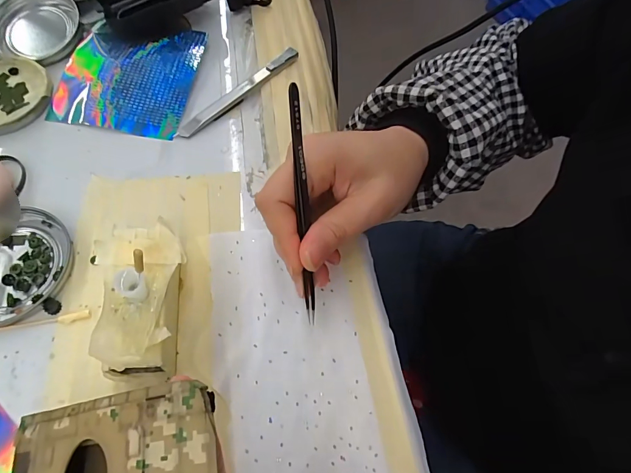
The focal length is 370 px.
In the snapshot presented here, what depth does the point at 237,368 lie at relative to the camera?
0.208 metres

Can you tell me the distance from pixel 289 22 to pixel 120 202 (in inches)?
9.44

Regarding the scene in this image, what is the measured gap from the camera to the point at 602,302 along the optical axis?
0.676 ft

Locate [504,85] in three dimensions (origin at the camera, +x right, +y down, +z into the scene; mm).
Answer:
(150, -122, 320)

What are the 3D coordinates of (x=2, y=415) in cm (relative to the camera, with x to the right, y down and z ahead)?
(-16.6, 9.5, 17.9)

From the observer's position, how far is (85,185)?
0.828 feet

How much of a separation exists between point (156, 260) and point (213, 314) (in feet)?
0.159

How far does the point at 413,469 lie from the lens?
0.197 meters

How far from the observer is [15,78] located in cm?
28.7

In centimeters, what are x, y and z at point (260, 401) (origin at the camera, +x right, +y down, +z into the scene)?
(-3.1, 9.1, 20.3)

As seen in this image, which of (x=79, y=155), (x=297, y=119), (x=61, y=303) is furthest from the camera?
(x=79, y=155)

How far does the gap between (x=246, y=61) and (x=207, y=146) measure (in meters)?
0.106

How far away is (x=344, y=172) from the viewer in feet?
0.686

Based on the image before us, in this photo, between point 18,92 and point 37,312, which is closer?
point 37,312

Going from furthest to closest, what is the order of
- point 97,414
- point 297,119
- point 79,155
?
1. point 79,155
2. point 297,119
3. point 97,414

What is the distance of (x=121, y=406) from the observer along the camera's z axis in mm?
119

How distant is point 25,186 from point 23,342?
0.114 meters

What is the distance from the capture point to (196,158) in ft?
0.895

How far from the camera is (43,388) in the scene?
0.617 feet

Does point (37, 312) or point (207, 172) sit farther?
point (207, 172)

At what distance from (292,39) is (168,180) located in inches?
7.30

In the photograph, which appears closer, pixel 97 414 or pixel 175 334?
pixel 97 414

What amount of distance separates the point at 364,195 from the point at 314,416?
0.125 m
